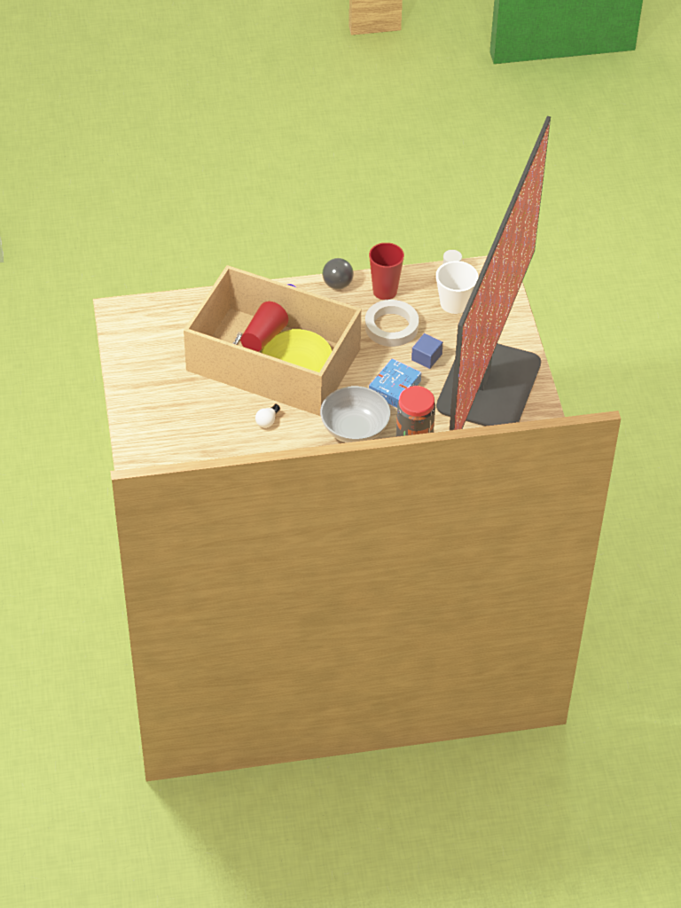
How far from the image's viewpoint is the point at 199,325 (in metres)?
4.18

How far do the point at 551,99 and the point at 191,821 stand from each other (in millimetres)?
2498

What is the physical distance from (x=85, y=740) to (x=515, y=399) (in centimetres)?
121.1

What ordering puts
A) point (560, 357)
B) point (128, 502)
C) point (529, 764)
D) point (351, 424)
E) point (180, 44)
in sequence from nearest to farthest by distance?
point (128, 502) → point (351, 424) → point (529, 764) → point (560, 357) → point (180, 44)

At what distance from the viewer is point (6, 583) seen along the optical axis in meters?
4.76

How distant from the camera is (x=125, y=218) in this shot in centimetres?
553.5

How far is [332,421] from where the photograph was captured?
411.6 centimetres

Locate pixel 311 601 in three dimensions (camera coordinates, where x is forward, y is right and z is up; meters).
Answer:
(4.025, -0.056, -0.287)

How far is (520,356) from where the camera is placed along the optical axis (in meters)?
4.24

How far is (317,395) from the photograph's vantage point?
4094 mm

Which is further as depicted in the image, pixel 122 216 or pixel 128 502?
pixel 122 216

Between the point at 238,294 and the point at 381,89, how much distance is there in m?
1.79

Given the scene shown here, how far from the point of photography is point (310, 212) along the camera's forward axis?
18.242 feet

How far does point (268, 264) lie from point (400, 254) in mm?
1178

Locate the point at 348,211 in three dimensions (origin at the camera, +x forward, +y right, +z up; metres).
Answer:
(5.564, 0.023, 0.652)

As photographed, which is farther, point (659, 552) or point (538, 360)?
point (659, 552)

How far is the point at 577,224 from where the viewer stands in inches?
218.25
